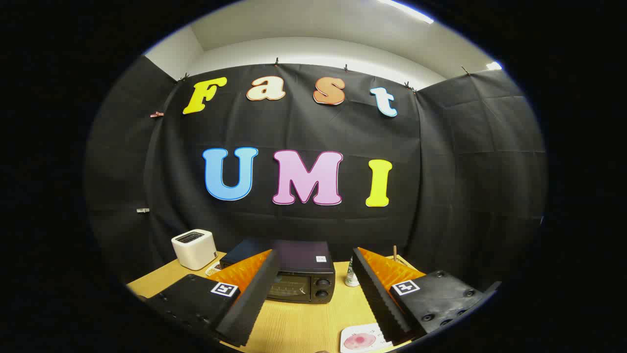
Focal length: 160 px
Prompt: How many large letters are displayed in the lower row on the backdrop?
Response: Three letters

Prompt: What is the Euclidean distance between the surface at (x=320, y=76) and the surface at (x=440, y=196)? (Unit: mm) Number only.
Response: 1230

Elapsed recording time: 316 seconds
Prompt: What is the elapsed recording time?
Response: 316 seconds

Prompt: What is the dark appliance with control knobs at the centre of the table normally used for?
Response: It is normally used for toasting, baking or heating food.

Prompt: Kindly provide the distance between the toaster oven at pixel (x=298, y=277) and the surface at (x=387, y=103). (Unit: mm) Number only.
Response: 1269

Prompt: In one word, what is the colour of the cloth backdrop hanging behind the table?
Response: Black

